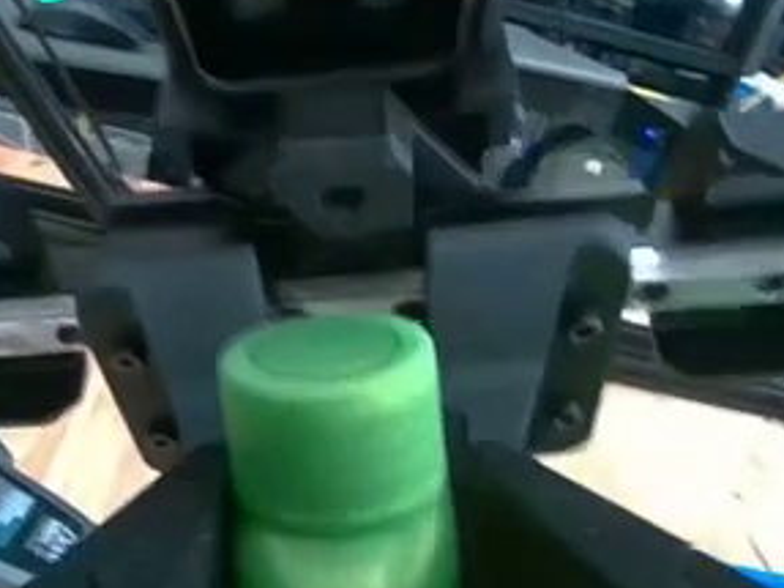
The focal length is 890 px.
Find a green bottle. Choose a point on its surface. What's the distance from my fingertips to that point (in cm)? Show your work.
Where the fingertips would meet: pixel (362, 470), depth ≈ 10.9 cm
Green bottle: pixel (348, 581), depth ≈ 8.5 cm
Ahead = object depth - fingertip depth = 8.5 - 10.9 = -2.4 cm
Right of the fingertips ≈ -0.4 cm
Down from the fingertips ≈ 0.7 cm
Straight-line distance = sqrt(ahead^2 + right^2 + down^2) = sqrt((-2.4)^2 + (-0.4)^2 + 0.7^2) = 2.5 cm
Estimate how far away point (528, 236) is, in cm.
13.1
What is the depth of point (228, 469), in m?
0.10
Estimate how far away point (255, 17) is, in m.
0.13
